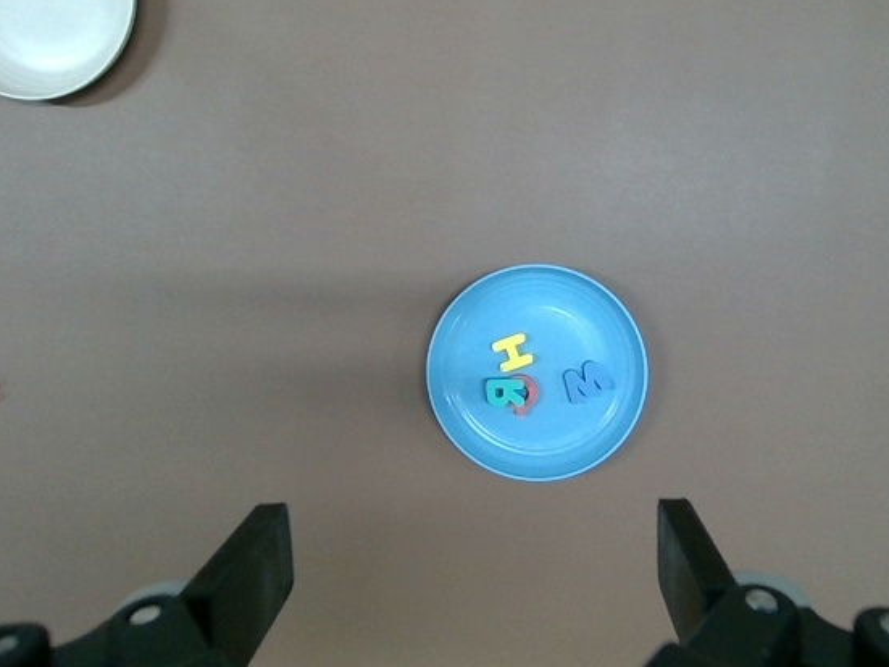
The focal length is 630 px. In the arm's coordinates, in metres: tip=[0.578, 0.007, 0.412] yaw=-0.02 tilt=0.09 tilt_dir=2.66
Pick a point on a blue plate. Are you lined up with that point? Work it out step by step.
Blue plate: at (536, 356)
Where the gripper would land: (537, 313)
Error right in the image ~ -0.001 m
Error up in the image ~ -0.040 m
Image right, in the arm's axes = (cos(yaw), sin(yaw)) = (cos(-0.02), sin(-0.02)) = (1.000, -0.020)
Image up, in the arm's axes = (-sin(yaw), cos(yaw)) = (0.020, 1.000)
Move = error right * image right + error up * image up = -0.001 * (1.000, -0.020) + (-0.040) * (0.020, 1.000) = (-0.002, -0.040) m
Goal = tip + move = (0.578, 0.007) + (-0.002, -0.040) = (0.576, -0.033) m
Distance to move = sqrt((-0.002)**2 + (-0.040)**2) = 0.040 m
Lined up (within 0.02 m)? 0.040 >= 0.02, so no
